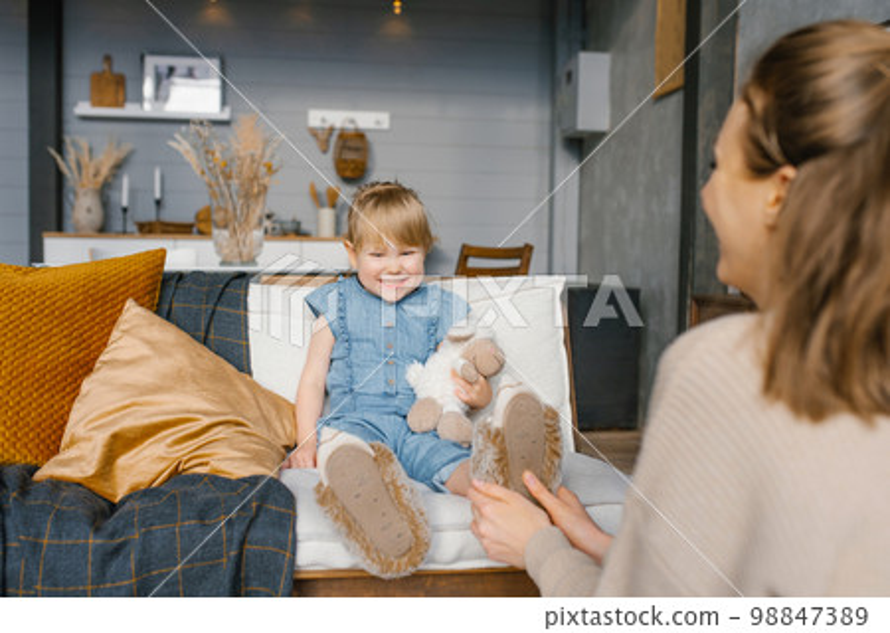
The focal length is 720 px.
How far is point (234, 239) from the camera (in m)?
2.68
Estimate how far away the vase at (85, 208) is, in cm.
388.9
